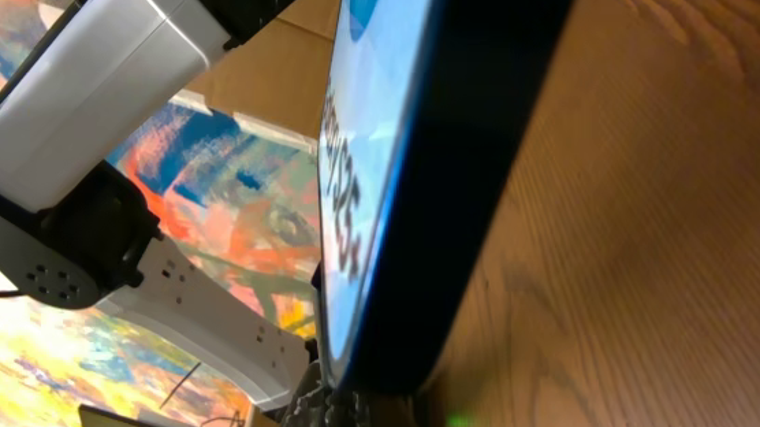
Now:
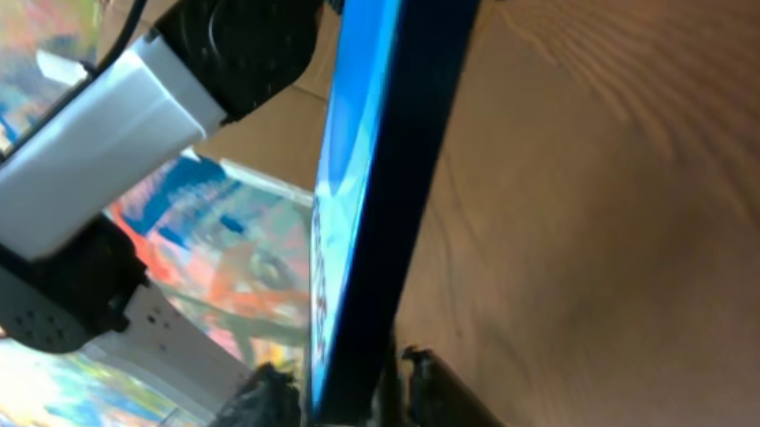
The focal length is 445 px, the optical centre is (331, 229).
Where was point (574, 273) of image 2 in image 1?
[617, 214]
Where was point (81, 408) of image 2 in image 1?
[113, 364]
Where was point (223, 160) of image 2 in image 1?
[236, 114]
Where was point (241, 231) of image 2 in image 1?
[258, 187]
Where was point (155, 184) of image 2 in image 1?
[169, 141]
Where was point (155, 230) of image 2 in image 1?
[171, 189]
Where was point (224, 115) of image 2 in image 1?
[228, 38]
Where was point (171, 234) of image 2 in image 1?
[188, 192]
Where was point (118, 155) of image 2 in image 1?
[114, 90]
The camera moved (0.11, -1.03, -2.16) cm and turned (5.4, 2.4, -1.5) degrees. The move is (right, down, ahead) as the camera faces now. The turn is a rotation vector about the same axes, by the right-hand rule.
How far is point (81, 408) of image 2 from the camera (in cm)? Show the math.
Match in image 1: (113, 364)
Lens distortion: small
Corrected for the turn = (113, 364) rotated by (-5.4, -2.4, 1.5) degrees = (77, 409)
Disparity in x = 77 − 81 = -4 px, too small to triangulate
Depth by eye ≈ 153.5 cm
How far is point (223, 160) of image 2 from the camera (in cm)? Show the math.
Match in image 1: (236, 114)
Lens distortion: small
Corrected for the turn = (236, 114) rotated by (-5.4, -2.4, 1.5) degrees = (221, 154)
Disparity in y = 154 − 160 = -6 px, too small to triangulate
Depth by eye ≈ 94.5 cm
